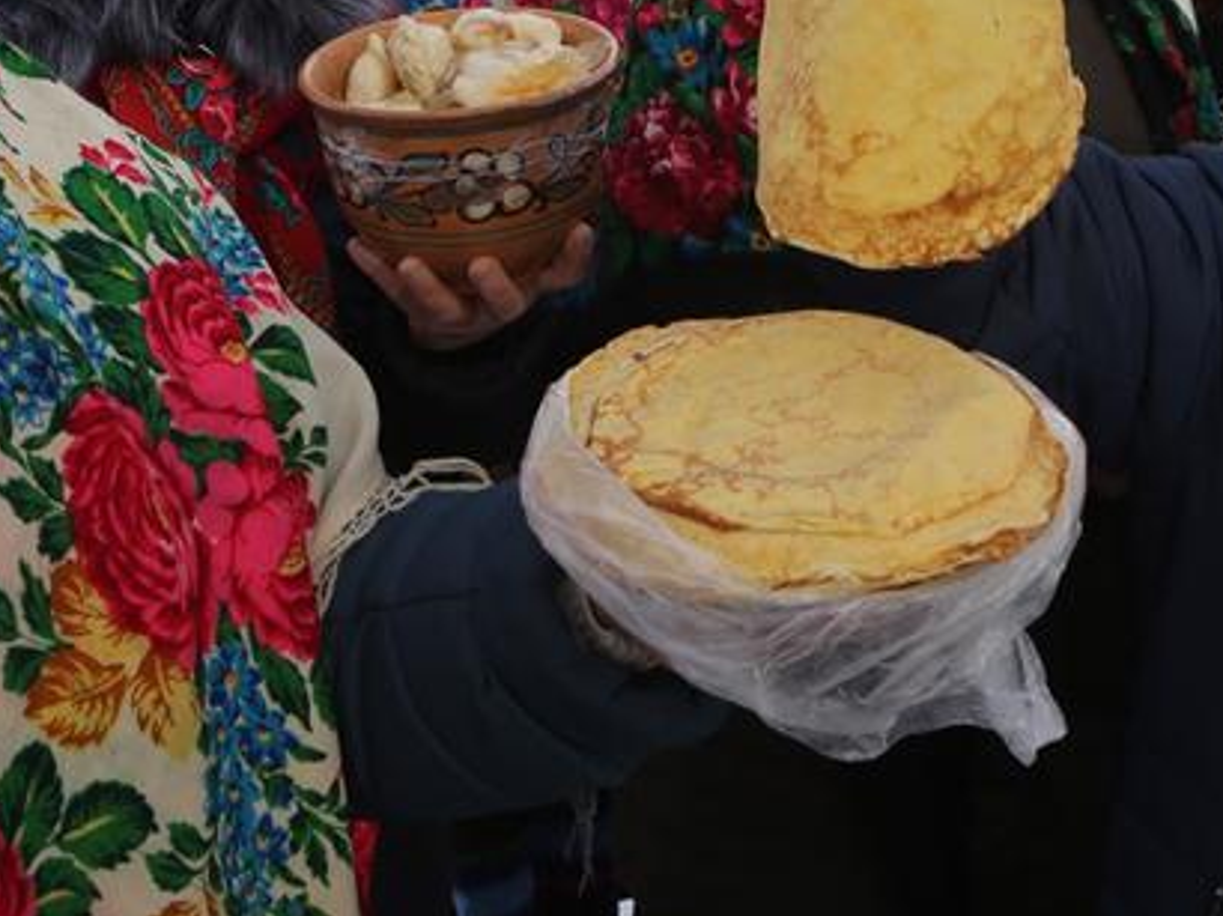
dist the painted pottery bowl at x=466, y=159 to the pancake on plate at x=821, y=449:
28.5 cm.
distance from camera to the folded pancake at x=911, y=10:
89.8 cm.
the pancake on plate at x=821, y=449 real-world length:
21.7 cm.
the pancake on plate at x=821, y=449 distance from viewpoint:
83.9 cm.
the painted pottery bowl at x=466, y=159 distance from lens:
102.9 cm.
